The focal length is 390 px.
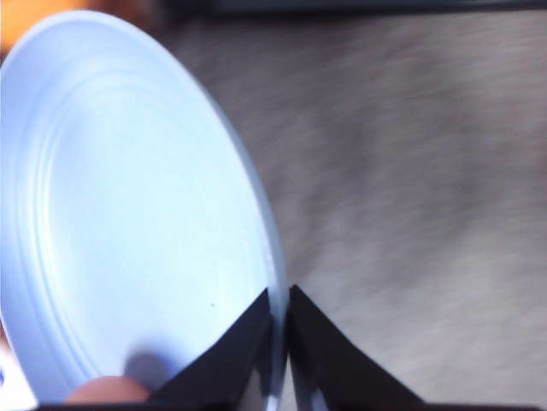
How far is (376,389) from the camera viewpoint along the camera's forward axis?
6.9 cm

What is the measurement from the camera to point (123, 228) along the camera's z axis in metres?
0.178

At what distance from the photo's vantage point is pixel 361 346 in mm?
196

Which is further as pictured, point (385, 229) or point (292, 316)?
point (385, 229)

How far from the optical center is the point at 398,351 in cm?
18.6

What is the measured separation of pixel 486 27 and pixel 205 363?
169 millimetres

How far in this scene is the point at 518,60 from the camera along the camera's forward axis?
0.512 ft

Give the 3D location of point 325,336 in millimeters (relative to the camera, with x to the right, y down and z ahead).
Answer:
(10, 30, 89)

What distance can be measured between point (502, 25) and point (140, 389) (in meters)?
0.221

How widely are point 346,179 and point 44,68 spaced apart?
0.145 meters

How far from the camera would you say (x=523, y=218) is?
157 millimetres

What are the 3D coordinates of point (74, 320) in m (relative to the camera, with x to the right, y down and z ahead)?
(-0.112, 0.063, 0.212)

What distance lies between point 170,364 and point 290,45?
0.561ft

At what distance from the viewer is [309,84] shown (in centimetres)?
20.8

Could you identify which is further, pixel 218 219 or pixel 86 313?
pixel 86 313

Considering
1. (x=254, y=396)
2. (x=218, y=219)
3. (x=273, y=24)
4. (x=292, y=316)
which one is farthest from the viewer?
(x=273, y=24)

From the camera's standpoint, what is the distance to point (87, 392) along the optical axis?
0.598ft

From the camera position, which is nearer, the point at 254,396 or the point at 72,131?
the point at 254,396

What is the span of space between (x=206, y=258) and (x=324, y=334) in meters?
0.069

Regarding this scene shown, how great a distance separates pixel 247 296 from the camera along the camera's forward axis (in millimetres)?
134

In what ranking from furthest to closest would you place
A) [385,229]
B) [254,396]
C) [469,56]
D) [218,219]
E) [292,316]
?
[385,229]
[469,56]
[218,219]
[292,316]
[254,396]

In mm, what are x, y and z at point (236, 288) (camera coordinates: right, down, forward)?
(-16, 30, 138)

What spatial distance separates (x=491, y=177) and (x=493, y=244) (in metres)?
0.028
